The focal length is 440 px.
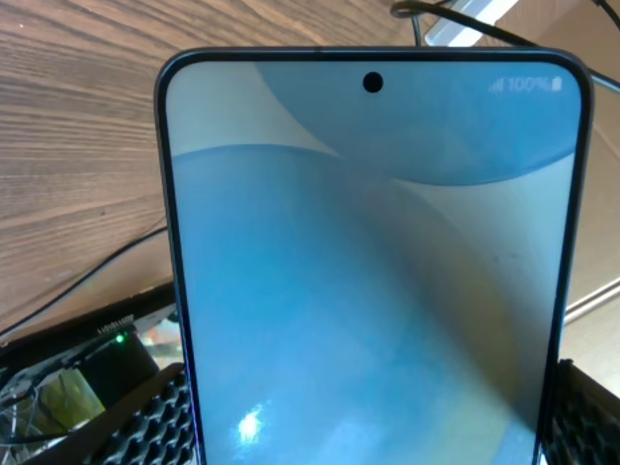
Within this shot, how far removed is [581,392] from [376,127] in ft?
0.200

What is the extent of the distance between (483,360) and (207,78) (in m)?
0.073

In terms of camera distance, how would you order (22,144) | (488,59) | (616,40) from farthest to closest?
(616,40) → (22,144) → (488,59)

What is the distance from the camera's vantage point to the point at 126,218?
13.27 inches

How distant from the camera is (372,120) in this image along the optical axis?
0.240 feet

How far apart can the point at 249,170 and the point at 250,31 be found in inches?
7.35

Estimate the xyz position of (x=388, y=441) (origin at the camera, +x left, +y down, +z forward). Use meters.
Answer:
(-0.017, 0.045, 0.091)

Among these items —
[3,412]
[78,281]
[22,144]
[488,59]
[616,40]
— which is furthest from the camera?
[616,40]

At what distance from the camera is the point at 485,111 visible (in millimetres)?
70

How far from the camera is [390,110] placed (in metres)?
0.072

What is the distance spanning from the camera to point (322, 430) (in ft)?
0.302

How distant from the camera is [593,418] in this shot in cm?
6.9

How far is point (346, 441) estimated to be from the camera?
9.2cm

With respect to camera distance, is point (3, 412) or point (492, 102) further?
point (3, 412)

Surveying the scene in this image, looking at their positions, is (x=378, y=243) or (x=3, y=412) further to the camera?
(x=3, y=412)

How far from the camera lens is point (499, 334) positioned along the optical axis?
0.268ft

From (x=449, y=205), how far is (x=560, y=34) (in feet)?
2.682

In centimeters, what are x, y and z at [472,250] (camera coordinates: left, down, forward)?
(-3.0, 0.3, 7.8)

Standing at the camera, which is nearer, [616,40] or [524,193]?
[524,193]

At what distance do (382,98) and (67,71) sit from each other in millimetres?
167

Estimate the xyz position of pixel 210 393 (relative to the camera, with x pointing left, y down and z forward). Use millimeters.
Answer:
(20, 33, 91)

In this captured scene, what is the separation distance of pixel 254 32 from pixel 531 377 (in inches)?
8.68

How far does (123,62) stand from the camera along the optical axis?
20.2 cm
